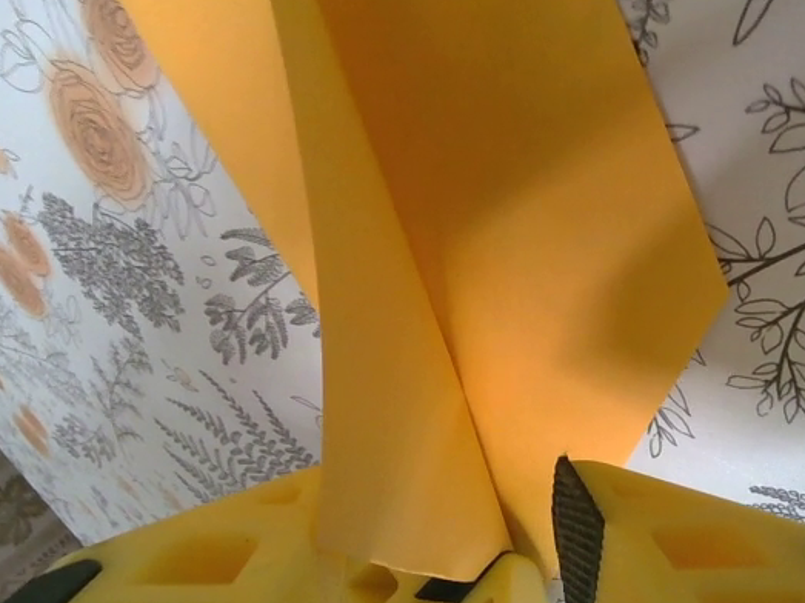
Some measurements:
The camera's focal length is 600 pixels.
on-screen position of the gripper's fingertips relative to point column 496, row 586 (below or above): above
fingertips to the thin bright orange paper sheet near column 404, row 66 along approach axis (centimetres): 3.3
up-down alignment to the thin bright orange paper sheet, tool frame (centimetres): up by 5.9
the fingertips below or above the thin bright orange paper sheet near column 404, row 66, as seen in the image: below
